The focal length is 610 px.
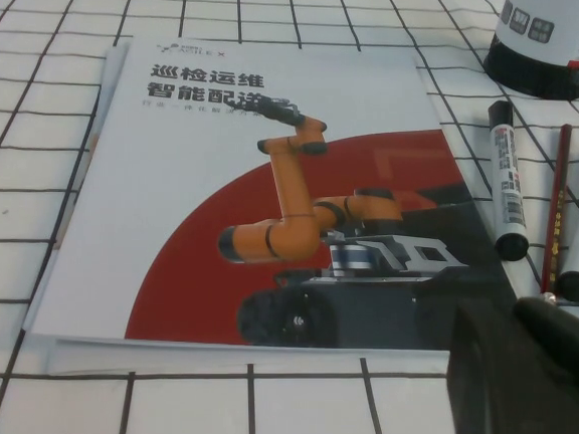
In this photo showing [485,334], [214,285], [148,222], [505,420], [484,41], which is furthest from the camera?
[484,41]

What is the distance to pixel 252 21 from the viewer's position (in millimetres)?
519

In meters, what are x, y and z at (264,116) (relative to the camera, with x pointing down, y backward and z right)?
(-0.066, -0.398, -0.016)

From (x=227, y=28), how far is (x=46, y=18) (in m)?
0.15

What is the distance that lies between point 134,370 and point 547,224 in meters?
0.23

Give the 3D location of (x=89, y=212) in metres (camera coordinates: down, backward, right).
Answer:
(-0.002, -0.312, -0.103)

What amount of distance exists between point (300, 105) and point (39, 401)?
0.830ft

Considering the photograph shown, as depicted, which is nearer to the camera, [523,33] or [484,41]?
[523,33]

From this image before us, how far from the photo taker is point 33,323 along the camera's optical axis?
25.9cm

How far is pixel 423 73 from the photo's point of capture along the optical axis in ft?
1.54

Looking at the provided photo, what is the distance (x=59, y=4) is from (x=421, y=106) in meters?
0.32

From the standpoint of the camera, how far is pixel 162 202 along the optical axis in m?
0.32

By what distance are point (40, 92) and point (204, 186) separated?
153 mm

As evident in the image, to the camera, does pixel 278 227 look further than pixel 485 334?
Yes

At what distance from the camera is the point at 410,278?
0.974ft

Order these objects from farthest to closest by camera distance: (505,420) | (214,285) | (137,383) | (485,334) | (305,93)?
1. (305,93)
2. (214,285)
3. (137,383)
4. (485,334)
5. (505,420)

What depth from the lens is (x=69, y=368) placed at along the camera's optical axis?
0.25 metres

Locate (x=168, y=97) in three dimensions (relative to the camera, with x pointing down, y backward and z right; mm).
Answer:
(-80, -404, -81)

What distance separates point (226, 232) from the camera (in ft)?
1.02

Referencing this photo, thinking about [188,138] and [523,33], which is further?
[523,33]

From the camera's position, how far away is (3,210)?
12.50 inches

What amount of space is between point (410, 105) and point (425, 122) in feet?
0.07

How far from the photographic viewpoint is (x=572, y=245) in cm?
31.7
